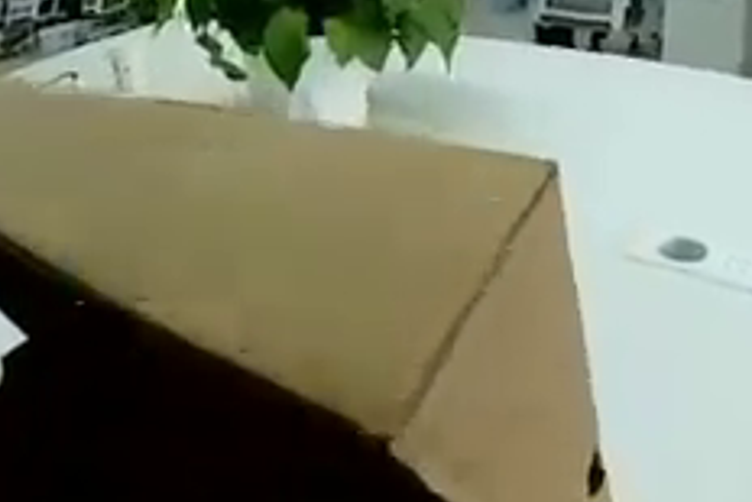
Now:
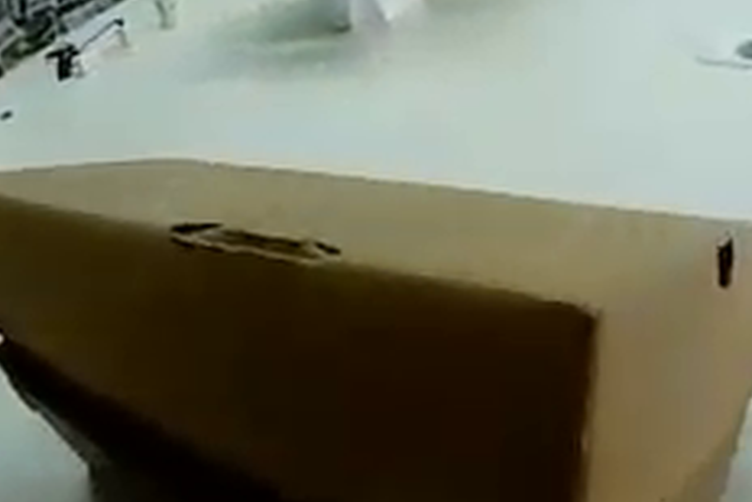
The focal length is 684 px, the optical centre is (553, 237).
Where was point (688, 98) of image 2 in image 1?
[600, 299]
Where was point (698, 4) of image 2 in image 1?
[635, 183]
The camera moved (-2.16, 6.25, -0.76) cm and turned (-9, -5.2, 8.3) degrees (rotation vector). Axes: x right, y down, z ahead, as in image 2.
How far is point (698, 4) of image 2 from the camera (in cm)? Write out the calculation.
Same point in image 1: (635, 183)
Lens distortion: too large to triangulate
Depth: about 64.6 cm
